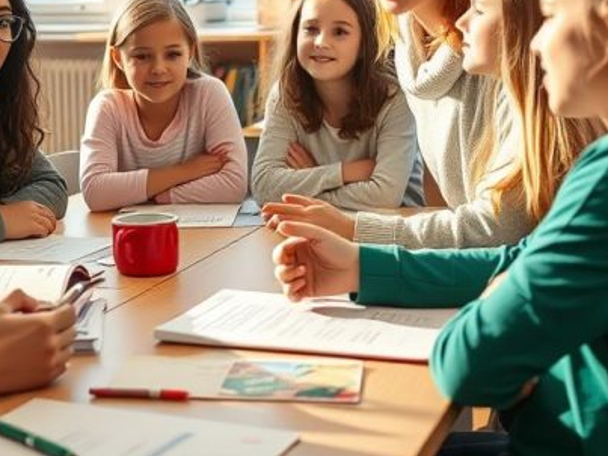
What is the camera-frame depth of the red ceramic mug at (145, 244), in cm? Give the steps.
Edges: (111, 244), (180, 244)
Actual span parallel to the image plane ~ 10.4 cm
Span in the image = 180 - 111 = 69 px
Focal length ~ 1380 px
Distance = focal length * actual span / span in the image = 1380 * 10.4 / 69 = 208.0 cm
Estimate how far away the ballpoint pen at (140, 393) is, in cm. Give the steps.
Edges: (88, 393), (189, 396)
Actual span parallel to the image plane ~ 10.6 cm
Span in the image = sqrt((189 - 88)**2 + (396 - 393)**2) = 101 px
Distance = focal length * actual span / span in the image = 1380 * 10.6 / 101 = 144.8 cm
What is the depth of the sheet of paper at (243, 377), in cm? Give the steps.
Edges: (109, 374), (364, 382)
Actual span parallel to the image plane ~ 28.0 cm
Span in the image = sqrt((364 - 109)**2 + (382 - 374)**2) = 255 px
Distance = focal length * actual span / span in the image = 1380 * 28.0 / 255 = 151.5 cm
